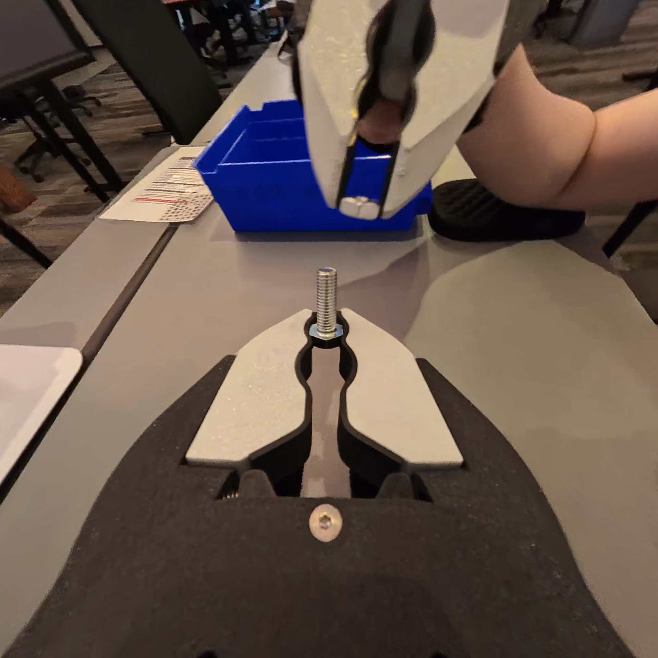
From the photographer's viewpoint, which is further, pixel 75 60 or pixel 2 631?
pixel 75 60

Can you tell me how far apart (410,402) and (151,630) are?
66mm

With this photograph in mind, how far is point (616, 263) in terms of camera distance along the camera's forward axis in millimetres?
1198

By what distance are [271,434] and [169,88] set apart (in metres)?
1.287

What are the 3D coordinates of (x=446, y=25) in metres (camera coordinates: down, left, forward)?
(-0.102, -0.040, 0.093)

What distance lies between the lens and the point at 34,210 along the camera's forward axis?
2110mm

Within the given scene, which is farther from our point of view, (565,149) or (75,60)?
(75,60)

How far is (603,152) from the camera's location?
26.5 cm

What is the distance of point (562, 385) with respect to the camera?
0.240m

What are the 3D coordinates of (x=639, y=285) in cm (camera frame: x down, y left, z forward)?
(-6.6, -47.0, 41.7)

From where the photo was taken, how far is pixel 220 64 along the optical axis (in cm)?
372.8

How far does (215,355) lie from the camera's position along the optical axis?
296 millimetres

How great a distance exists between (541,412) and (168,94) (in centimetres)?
128.5

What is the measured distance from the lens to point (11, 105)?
206.5 centimetres

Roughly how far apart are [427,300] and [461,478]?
0.883ft

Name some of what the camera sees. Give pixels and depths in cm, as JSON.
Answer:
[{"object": "silver bolt", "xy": [327, 297], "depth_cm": 9.8}, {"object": "nut", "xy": [358, 207], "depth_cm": 9.6}, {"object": "grey table", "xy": [213, 284], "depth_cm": 36.1}, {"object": "printed sheet", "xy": [167, 192], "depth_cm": 52.1}, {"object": "blue bin", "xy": [281, 185], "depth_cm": 34.2}]

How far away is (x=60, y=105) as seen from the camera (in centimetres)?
62.5

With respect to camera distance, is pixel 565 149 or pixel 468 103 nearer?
pixel 468 103
